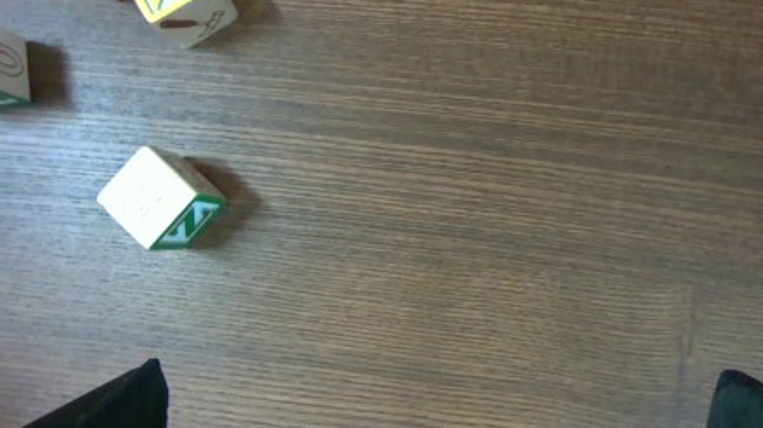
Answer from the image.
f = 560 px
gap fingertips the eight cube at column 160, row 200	17cm
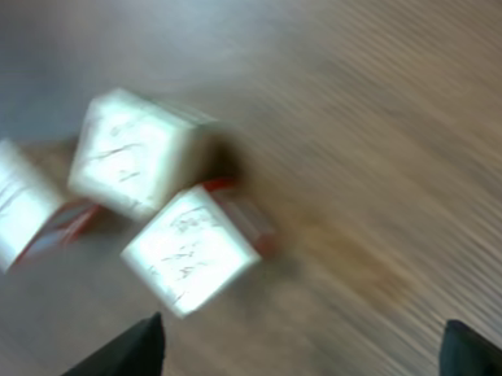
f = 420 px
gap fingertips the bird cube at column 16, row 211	10cm
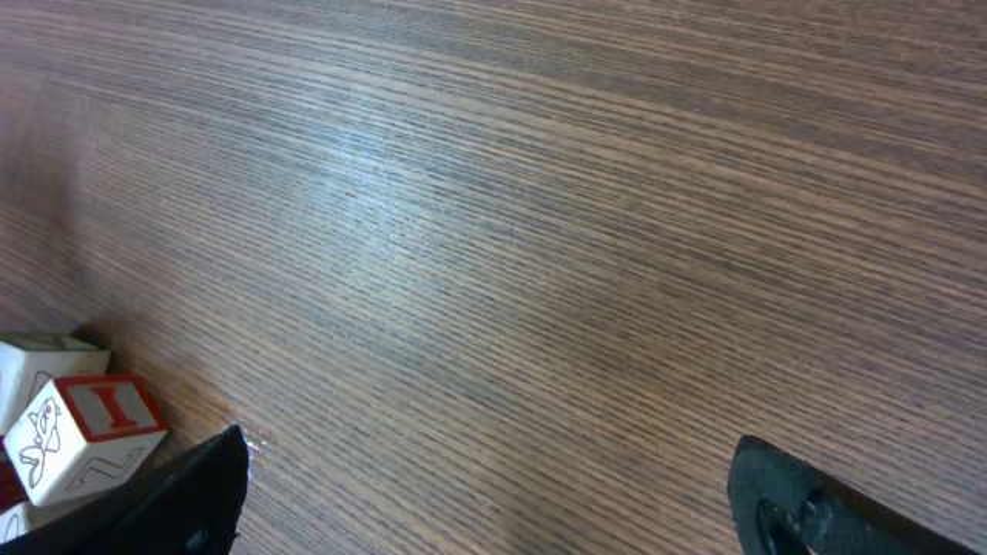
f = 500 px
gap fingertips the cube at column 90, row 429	15cm
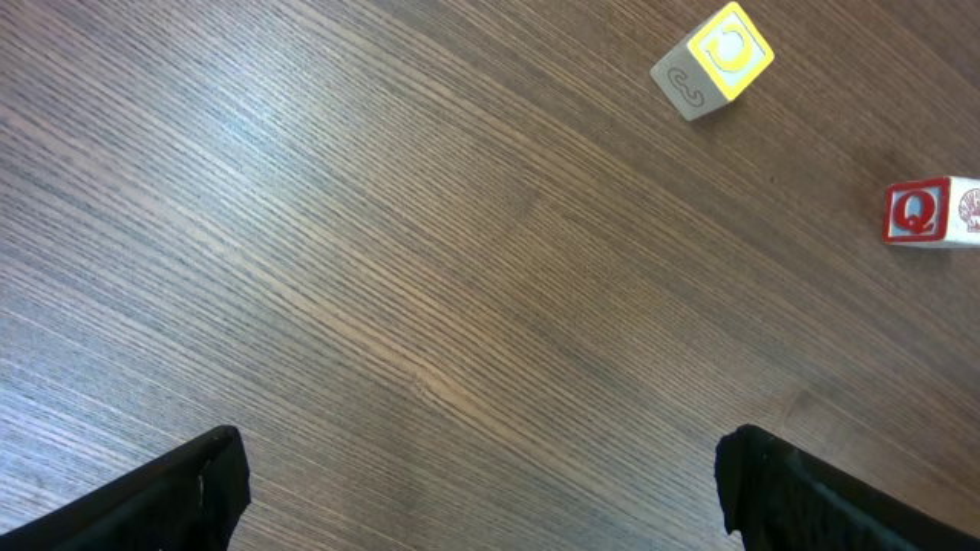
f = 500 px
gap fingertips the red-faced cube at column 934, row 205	25cm
